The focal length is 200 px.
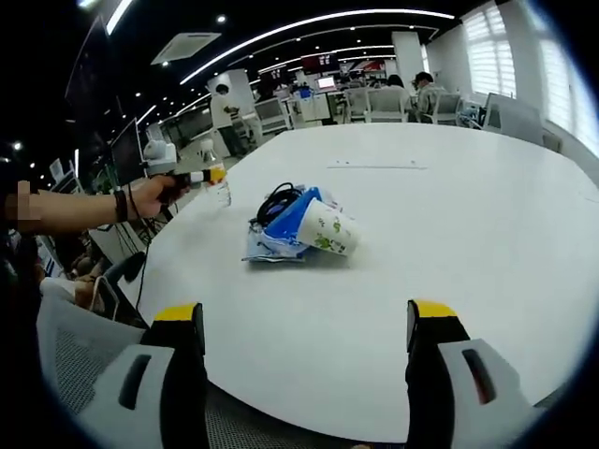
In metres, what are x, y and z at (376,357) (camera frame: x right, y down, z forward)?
(0.078, 0.145, 0.162)

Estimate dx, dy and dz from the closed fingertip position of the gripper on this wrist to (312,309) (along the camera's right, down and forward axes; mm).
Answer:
(0, 56, 106)

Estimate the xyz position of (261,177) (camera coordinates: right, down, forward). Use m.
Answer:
(-0.134, -0.143, 0.626)

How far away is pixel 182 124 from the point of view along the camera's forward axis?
15.027 ft

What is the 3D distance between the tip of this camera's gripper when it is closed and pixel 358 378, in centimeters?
11.7

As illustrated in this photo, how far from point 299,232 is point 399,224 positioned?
177 millimetres

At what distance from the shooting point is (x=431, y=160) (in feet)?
1.558

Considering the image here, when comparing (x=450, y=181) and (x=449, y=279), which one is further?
(x=450, y=181)

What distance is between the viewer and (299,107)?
188.19 inches

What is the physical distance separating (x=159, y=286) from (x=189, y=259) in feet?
0.312

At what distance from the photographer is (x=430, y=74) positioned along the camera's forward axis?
1.607m

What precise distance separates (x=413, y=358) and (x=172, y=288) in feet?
1.301

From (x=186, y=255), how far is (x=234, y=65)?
20.697ft

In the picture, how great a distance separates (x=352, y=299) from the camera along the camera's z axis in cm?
23.0

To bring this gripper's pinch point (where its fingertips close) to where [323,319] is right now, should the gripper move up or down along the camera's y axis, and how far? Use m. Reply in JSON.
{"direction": "down", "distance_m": 0.064}

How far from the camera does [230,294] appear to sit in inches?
10.94

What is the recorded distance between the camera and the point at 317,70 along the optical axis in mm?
2522

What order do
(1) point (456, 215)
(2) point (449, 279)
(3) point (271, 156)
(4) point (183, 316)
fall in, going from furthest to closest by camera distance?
(3) point (271, 156), (1) point (456, 215), (2) point (449, 279), (4) point (183, 316)

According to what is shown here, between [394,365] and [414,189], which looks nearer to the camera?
[394,365]

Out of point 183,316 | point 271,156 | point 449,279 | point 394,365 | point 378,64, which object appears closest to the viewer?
point 183,316

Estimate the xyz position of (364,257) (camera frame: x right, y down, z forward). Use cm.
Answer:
(9.1, 5.4, 27.9)

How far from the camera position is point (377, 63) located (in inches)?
162.22

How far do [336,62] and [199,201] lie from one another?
317.8cm

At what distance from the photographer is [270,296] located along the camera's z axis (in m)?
0.261

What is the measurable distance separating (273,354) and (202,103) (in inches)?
250.73

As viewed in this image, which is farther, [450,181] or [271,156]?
[271,156]

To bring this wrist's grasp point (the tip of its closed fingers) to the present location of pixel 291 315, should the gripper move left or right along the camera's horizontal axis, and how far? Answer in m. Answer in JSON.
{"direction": "left", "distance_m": 0.026}
